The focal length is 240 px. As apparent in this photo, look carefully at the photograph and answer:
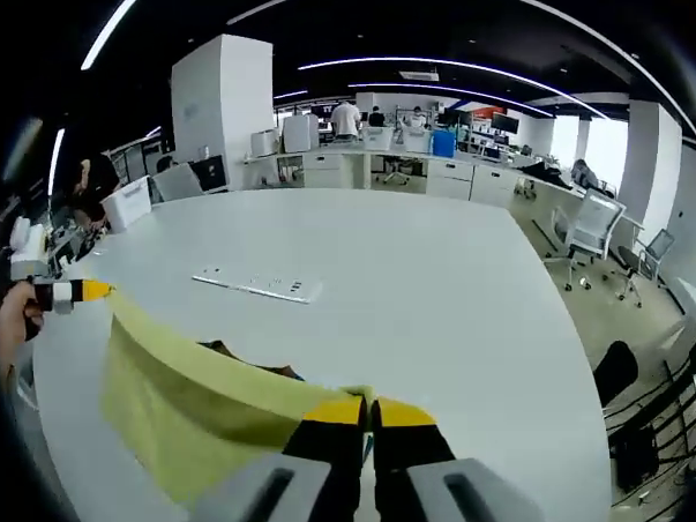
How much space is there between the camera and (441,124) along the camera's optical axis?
4877 mm

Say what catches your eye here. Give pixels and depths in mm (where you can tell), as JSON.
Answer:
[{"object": "strip", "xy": [259, 285], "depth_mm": 408}, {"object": "garment", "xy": [184, 409]}]

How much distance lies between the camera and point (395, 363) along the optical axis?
264 millimetres

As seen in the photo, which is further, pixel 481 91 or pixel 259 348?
pixel 481 91

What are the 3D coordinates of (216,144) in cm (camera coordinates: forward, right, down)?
(223.2, -149.2, -133.3)

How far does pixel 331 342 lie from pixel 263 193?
0.829 m

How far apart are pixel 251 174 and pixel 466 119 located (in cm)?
490.0

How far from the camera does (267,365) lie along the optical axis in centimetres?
26.7

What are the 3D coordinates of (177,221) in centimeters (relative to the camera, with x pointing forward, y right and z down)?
(80.6, -69.7, -17.8)

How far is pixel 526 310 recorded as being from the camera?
31.7cm

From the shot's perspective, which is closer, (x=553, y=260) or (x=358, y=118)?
(x=553, y=260)

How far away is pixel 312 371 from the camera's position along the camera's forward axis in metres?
0.260

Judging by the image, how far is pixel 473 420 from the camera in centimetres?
18.6

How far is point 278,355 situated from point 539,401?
1.088ft

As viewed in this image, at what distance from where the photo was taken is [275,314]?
13.58 inches

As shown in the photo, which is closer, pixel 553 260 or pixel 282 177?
pixel 553 260

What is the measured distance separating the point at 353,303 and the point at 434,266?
0.587ft

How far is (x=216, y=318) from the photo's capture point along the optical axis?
341 millimetres
